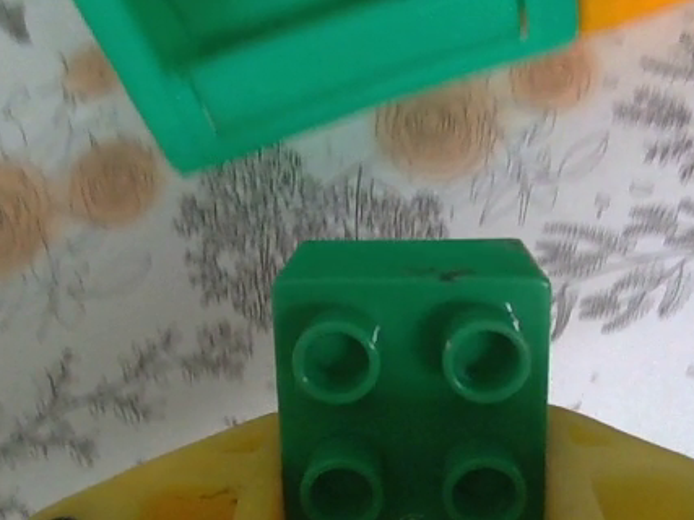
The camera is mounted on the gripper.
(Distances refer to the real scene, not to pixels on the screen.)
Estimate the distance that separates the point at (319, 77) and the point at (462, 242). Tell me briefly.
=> About 4 inches.
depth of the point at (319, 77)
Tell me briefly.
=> About 7 inches.
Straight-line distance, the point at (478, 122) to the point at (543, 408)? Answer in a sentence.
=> The distance is about 6 inches.
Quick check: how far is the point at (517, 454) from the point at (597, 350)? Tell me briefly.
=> Best guess: 5 inches.
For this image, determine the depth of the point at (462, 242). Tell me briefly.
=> Close to 3 inches.
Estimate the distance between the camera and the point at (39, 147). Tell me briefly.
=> Looks like 8 inches.
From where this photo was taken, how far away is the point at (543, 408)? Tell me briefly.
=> Maybe 3 inches.
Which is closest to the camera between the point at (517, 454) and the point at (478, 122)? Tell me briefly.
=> Closer: the point at (517, 454)
